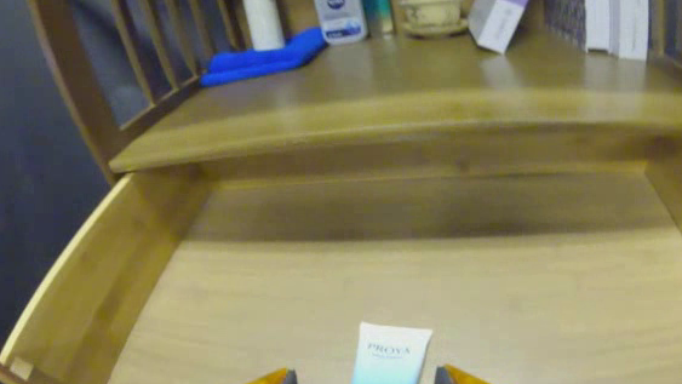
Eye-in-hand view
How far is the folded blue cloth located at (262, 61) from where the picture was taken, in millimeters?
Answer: 441 mm.
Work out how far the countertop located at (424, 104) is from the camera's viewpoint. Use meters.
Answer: 0.271 m.
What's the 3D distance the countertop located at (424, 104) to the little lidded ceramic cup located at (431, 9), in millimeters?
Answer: 239 mm.
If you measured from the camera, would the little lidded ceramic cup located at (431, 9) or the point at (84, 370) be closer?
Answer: The point at (84, 370).
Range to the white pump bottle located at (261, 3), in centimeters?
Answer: 47.8 cm.
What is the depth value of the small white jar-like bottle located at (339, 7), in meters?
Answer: 0.466 m.
